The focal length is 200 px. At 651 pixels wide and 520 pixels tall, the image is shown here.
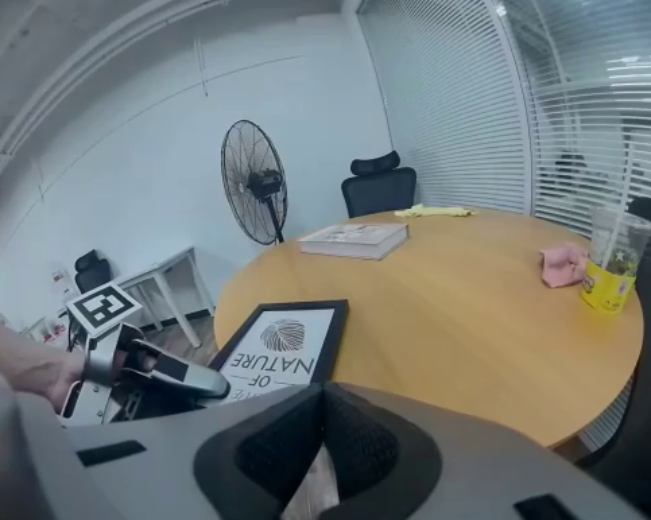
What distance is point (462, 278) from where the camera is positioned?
294 mm

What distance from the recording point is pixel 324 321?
25.9 centimetres

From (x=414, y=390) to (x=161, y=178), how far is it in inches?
88.31

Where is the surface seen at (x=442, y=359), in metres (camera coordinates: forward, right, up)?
(0.171, 0.117, -0.097)

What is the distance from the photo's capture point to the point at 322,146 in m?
1.567

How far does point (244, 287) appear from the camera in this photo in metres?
0.457

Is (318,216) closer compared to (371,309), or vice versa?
(371,309)

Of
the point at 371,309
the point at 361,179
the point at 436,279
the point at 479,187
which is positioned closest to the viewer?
the point at 371,309

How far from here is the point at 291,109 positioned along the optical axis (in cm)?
147.6

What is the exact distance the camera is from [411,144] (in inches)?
48.34

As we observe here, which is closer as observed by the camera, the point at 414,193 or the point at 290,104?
the point at 414,193

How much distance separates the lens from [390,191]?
51.39 inches

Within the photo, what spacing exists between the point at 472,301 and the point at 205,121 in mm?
2108

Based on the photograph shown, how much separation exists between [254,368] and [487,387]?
23.6cm

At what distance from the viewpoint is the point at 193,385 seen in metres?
0.146

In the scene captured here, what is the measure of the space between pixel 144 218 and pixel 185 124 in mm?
942

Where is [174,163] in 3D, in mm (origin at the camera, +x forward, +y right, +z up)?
(1493, -1321, 877)

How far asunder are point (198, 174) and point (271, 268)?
1596 millimetres

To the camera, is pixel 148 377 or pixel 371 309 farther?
pixel 371 309

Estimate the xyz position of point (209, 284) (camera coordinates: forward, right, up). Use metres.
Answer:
(1.852, -1.150, -0.231)

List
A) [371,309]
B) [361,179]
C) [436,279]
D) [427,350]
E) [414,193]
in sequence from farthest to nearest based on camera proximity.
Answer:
[361,179]
[414,193]
[436,279]
[371,309]
[427,350]

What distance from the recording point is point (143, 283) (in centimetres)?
173.2

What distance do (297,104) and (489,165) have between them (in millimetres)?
1474
